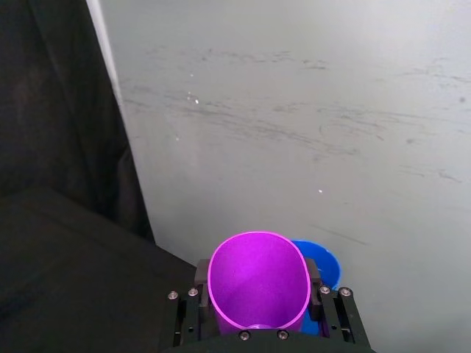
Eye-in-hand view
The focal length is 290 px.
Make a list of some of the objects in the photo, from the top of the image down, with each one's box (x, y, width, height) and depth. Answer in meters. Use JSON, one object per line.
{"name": "black cloth", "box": [0, 0, 152, 239], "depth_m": 0.719}
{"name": "black cloth", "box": [0, 190, 195, 163], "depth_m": 0.452}
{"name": "blue plastic cup", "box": [292, 240, 49, 95], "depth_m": 0.247}

